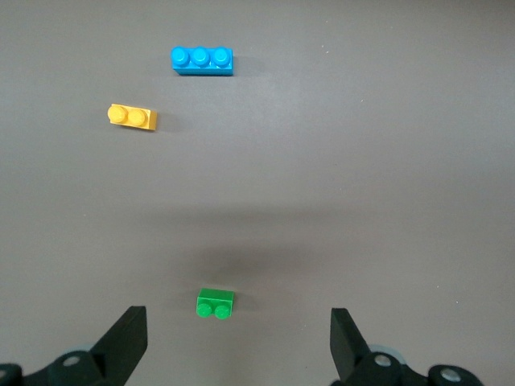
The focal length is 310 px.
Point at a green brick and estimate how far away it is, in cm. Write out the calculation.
Location: (213, 301)
Endpoints: (197, 302), (232, 305)
Span in the image = √((232 − 197)² + (305 − 302)²) = 35 px
Actual span ≈ 6.2 cm
Distance = focal length × actual span ÷ span in the image = 310 × 6.2 ÷ 35 = 54.9 cm
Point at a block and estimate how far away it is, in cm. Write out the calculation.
Location: (201, 60)
Endpoints: (171, 60), (232, 60)
Span in the image = 232 − 171 = 61 px
Actual span ≈ 9.2 cm
Distance = focal length × actual span ÷ span in the image = 310 × 9.2 ÷ 61 = 46.8 cm
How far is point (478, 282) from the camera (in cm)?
59.8
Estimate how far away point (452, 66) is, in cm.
53.0
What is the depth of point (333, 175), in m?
0.56
